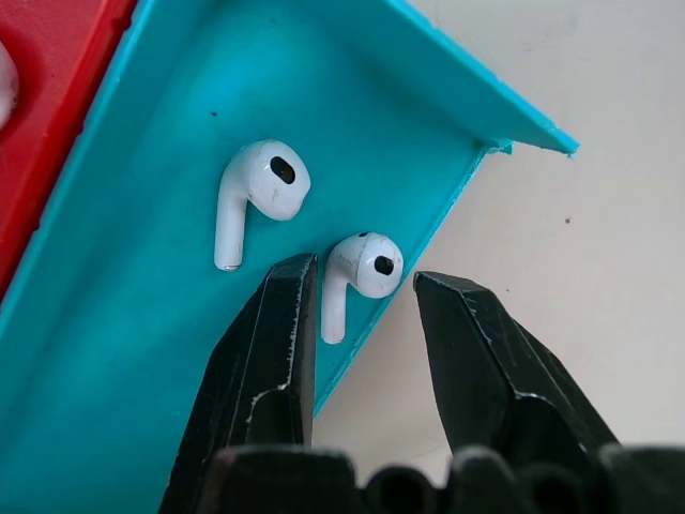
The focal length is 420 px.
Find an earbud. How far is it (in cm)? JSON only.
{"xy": [359, 273], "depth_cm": 9.5}
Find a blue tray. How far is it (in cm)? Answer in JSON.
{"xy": [140, 354], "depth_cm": 10.7}
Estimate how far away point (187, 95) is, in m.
0.090
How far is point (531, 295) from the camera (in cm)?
12.1
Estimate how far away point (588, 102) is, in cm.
10.7
